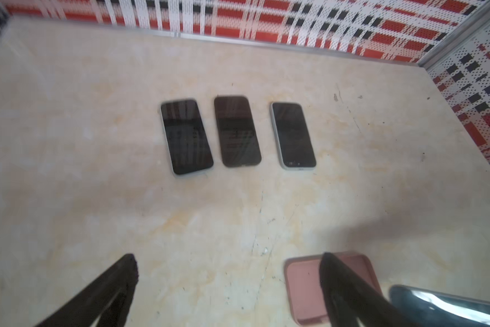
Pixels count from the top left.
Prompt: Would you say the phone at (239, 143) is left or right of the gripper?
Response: right

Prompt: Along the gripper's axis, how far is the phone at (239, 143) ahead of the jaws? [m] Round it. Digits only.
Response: 0.27

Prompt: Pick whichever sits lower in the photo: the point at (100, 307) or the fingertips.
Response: the point at (100, 307)

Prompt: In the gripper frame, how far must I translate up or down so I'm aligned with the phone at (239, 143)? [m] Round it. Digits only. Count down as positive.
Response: 0.05

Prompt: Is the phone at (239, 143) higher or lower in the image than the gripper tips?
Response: higher

